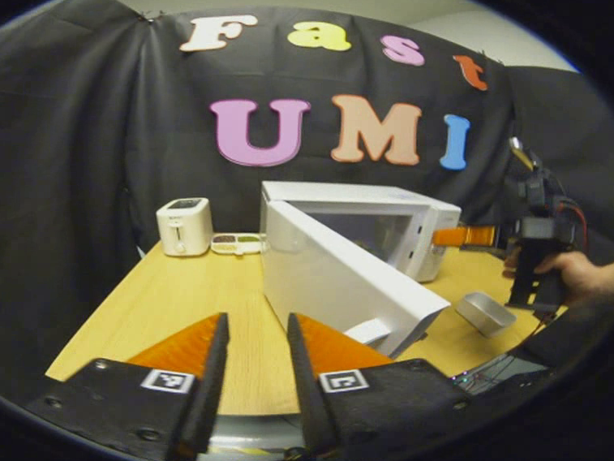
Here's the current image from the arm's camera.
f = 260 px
Query: Is the surface at (318, 130) less than 60 cm from the camera? (yes/no)
Result: no
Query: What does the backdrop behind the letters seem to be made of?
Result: Black fabric
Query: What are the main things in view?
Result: Microwave, toaster, metal container, divided tray, colorful letters, table, grippers, hand
Query: How far is the open door at pixel (346, 282) from me, looking through this camera? Tell me briefly.
Result: I'd say 22.9 cm.
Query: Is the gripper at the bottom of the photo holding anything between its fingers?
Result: No, its fingers are open with nothing held between them.
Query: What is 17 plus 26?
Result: 43
Query: Need depth of the white toaster at pixel (185, 226) from the camera. Answer in a sentence.
Result: The camera is 60.1 cm from the white toaster at pixel (185, 226).
